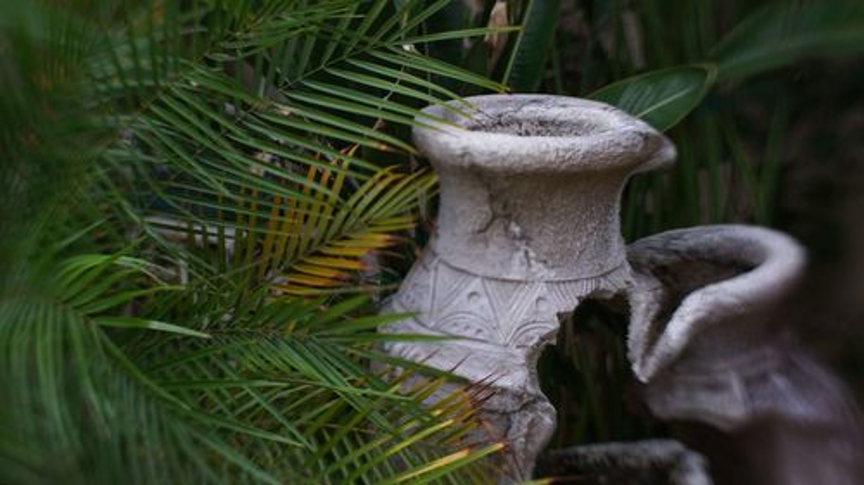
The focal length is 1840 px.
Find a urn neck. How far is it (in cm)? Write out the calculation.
Location: (531, 223)
Edge pixels: (439, 220), (619, 228)
Size in the image = sqrt((619 - 439)^2 + (228 - 220)^2) = 180 px
Real size: about 18.0 cm
Depth = focal length * real size / size in the image = 1840 * 18.0 / 180 = 184.0 cm
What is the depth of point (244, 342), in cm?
167.8
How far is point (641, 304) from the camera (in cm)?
191.1
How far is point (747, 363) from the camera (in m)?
1.876
